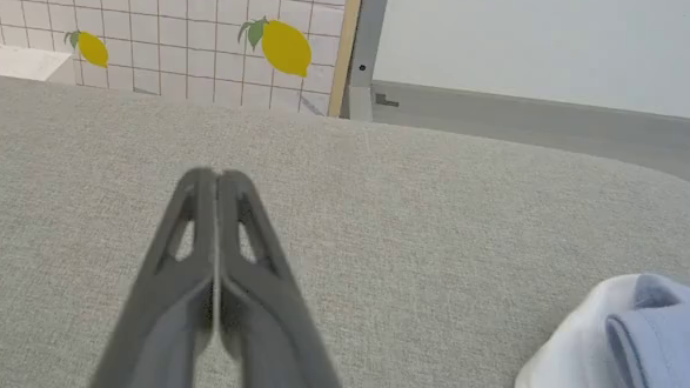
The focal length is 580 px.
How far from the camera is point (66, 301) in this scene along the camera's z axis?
0.869ft

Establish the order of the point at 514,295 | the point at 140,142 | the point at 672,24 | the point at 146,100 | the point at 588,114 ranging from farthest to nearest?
the point at 588,114 > the point at 672,24 > the point at 146,100 > the point at 140,142 > the point at 514,295

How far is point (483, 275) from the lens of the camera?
34.2 centimetres

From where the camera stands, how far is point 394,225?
363 mm

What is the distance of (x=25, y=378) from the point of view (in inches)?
9.14

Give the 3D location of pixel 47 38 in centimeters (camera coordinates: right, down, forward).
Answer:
(-51.1, -27.0, 91.5)

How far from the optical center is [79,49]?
0.929 metres

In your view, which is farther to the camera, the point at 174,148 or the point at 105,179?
the point at 174,148

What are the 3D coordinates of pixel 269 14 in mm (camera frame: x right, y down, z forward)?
(-111, -279, 890)

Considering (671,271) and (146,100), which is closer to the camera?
(671,271)

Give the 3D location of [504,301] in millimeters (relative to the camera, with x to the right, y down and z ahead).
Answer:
(78, 53, 331)

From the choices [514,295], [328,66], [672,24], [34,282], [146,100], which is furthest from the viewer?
[672,24]

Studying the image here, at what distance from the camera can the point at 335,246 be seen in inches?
13.20

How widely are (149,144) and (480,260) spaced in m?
0.217

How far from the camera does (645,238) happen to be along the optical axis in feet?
1.343

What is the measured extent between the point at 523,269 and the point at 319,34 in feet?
2.092

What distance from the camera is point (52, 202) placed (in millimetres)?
315

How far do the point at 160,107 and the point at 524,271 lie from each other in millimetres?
268

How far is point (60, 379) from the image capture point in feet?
0.772

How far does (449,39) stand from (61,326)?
97.9 centimetres

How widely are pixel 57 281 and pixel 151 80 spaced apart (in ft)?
2.455

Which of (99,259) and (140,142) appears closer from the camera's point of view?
(99,259)

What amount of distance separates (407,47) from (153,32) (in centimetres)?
47.6
